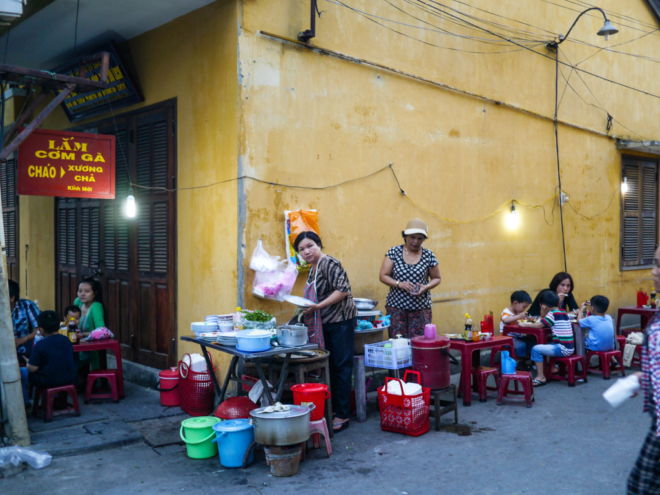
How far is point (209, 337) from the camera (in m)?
5.586
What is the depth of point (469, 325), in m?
6.787
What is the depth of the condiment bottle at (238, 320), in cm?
548.4
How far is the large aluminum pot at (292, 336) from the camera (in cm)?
515.2
